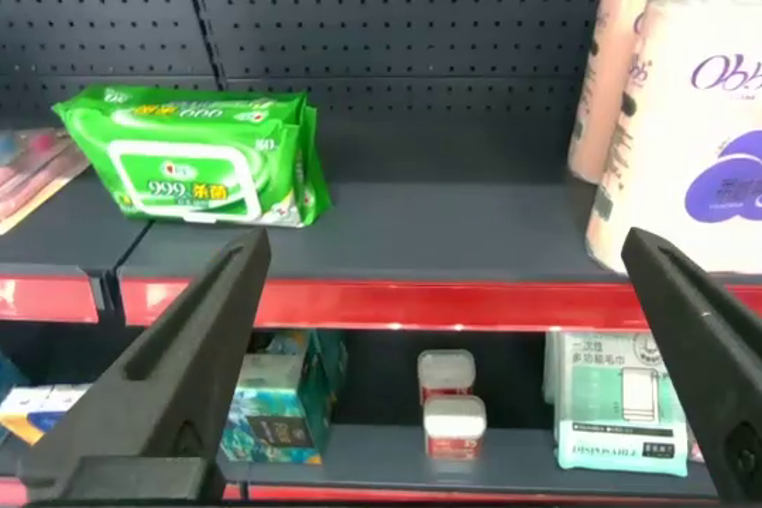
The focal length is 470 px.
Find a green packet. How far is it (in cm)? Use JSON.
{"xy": [203, 155], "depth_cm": 36.0}
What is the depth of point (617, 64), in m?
0.388
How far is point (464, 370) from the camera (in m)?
0.677
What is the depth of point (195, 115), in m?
0.366
